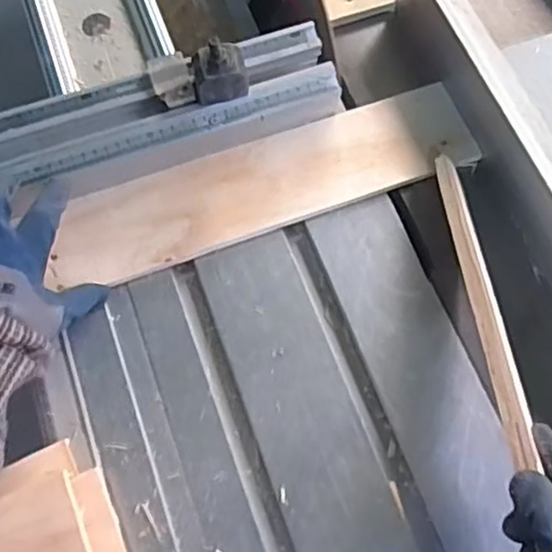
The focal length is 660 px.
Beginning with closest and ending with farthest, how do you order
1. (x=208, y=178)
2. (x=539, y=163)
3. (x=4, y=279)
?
(x=4, y=279)
(x=539, y=163)
(x=208, y=178)

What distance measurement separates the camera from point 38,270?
499 mm

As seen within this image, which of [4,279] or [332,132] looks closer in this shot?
[4,279]

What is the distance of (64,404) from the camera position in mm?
548

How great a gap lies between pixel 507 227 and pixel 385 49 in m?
0.233

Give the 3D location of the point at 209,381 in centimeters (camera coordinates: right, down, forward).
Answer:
(-5.5, 8.7, 55.8)

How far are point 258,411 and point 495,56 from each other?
15.33 inches

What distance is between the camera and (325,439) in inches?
21.39

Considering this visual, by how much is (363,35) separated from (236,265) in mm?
297

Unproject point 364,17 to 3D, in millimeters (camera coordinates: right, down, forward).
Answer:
(94, -275, 677)

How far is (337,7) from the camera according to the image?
26.22 inches

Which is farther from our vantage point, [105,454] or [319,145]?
[319,145]

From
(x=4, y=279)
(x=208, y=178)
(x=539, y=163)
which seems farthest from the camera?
(x=208, y=178)

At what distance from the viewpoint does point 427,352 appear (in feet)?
1.862

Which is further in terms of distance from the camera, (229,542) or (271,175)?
(271,175)

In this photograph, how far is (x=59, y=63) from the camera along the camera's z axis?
0.760 m

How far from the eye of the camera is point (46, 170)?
21.98 inches

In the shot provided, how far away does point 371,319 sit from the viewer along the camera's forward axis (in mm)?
579

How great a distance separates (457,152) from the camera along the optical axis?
618 mm

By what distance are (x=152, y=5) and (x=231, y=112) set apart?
0.301 meters

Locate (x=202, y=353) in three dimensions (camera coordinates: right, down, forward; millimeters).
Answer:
(-63, 65, 567)

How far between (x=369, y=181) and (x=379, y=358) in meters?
0.164

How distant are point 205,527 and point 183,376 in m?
0.116
